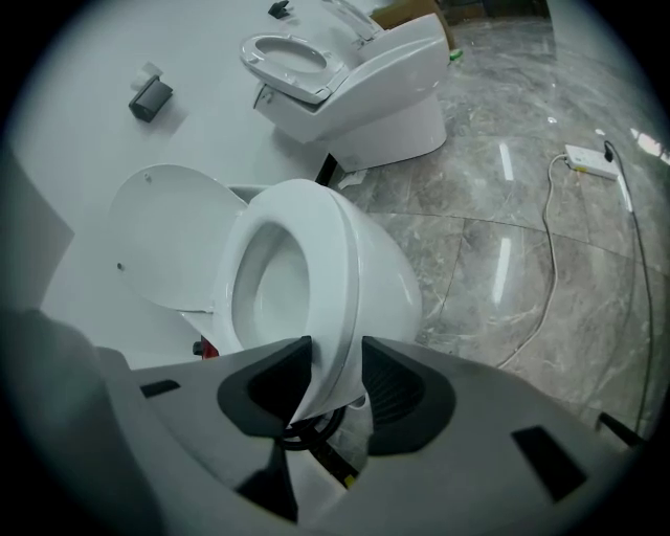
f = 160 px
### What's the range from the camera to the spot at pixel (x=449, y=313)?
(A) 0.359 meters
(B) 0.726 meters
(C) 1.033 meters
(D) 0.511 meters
A

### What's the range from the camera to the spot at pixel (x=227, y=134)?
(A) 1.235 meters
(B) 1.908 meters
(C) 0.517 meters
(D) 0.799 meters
C

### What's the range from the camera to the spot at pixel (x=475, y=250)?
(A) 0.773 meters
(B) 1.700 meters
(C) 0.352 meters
C

